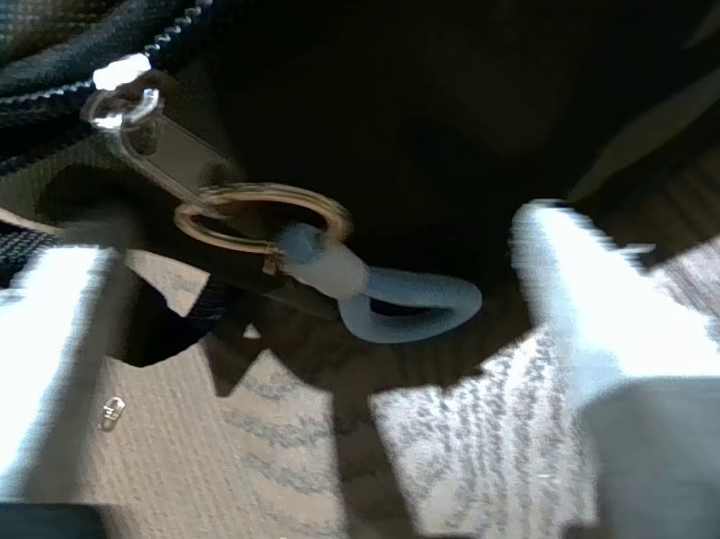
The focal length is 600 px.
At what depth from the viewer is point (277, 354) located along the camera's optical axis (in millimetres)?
247

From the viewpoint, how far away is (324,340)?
0.790 ft

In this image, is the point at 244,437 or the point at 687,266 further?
the point at 244,437

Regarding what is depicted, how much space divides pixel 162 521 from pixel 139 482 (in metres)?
0.02

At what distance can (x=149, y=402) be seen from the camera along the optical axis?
0.26 metres

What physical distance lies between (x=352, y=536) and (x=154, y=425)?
101 mm

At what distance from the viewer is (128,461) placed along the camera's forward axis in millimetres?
260

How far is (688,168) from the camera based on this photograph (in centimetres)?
20.9

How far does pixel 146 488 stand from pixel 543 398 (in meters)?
0.17

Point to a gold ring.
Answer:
(262, 217)

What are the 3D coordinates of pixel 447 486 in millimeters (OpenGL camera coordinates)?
(30, -77, -216)

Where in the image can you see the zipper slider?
[122,74]

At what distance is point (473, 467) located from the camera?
21.5 centimetres

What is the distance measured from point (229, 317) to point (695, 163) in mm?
183

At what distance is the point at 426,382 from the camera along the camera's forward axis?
224 millimetres

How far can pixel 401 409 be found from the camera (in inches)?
8.88

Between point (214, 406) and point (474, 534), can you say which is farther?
point (214, 406)

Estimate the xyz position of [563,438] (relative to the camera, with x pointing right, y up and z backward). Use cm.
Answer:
(6.6, -5.6, -20.7)
